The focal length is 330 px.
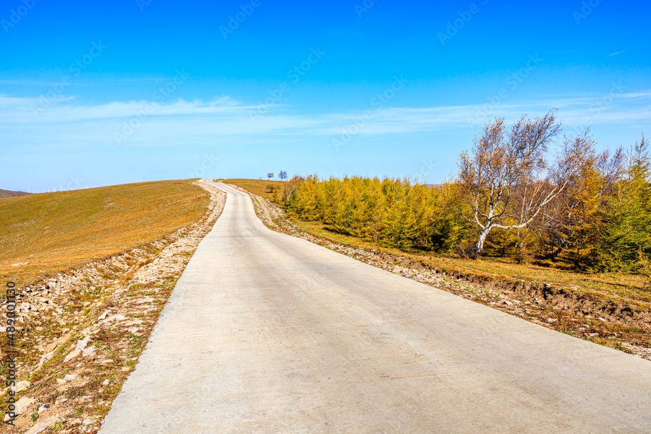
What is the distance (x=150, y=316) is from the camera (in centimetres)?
752

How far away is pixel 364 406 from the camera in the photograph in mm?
4114

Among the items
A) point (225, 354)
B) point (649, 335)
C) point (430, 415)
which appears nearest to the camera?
point (430, 415)

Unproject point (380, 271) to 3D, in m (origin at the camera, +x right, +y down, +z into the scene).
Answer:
(2.06, 2.07, 12.60)

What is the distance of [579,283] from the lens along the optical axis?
11708 mm

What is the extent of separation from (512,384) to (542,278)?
10.00m

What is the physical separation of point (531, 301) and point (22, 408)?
10.5 meters

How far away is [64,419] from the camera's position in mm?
3903

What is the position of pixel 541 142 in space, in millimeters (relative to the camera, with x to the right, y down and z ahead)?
(13324, -4571, 20561)

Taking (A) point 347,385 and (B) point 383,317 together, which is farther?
(B) point 383,317

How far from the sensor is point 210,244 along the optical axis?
1931cm

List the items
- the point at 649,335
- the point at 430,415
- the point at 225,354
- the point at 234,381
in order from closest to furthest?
1. the point at 430,415
2. the point at 234,381
3. the point at 225,354
4. the point at 649,335

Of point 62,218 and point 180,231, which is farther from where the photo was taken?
point 62,218

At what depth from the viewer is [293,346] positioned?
592cm

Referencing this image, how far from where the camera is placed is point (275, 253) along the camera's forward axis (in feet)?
53.6

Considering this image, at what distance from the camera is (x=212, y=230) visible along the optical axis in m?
26.7

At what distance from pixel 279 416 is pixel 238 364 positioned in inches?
60.8

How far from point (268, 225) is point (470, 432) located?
29.6m

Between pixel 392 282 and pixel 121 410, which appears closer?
pixel 121 410

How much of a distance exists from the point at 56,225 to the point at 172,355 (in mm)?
57626

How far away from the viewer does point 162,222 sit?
36.4 meters

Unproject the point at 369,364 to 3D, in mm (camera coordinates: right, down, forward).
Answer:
(693, 2335, 5251)

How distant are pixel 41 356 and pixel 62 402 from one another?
2.84 metres
